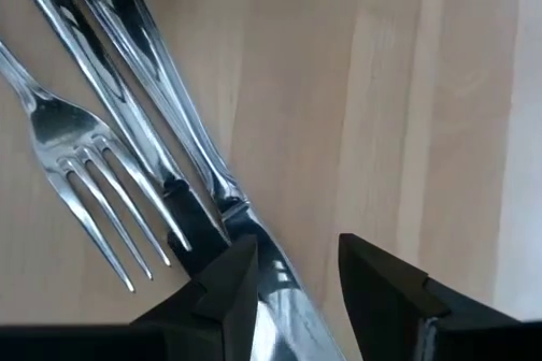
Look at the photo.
You point straight at the polished handle at (124, 17) after moving 6 centimeters left and 7 centimeters up.
Expressed in the hand's own frame, the displacement to the fork at (71, 135) is 8 centimeters left, 3 centimeters up and 3 centimeters forward.
The polished handle at (124, 17) is at a depth of 13 centimeters.
